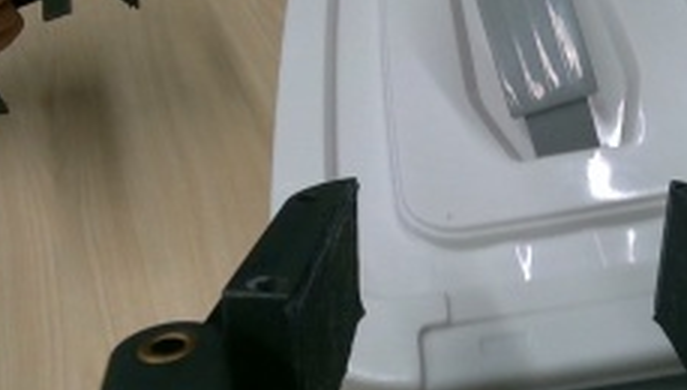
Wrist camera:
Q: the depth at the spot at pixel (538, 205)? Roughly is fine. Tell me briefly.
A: Its depth is about 0.16m.
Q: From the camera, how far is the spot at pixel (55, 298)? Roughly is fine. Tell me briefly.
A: It's roughly 0.37m from the lens.
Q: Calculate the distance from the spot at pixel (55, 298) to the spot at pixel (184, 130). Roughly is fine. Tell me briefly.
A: They're about 0.12m apart.
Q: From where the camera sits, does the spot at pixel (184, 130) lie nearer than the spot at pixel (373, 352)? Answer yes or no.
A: no
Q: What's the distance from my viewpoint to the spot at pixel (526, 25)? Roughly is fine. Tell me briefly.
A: Around 0.18m.
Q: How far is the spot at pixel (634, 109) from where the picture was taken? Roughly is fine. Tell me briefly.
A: Estimated at 0.18m.
